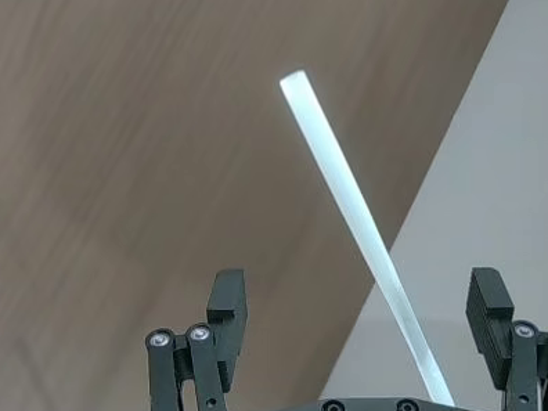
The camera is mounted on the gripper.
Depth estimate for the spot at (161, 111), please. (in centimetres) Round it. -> 41 cm
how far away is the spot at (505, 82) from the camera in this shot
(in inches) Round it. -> 31 in
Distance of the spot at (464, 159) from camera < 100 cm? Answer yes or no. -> Yes
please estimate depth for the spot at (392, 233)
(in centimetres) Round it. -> 81 cm
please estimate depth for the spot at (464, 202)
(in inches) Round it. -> 31 in
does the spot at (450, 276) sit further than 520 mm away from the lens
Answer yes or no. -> Yes
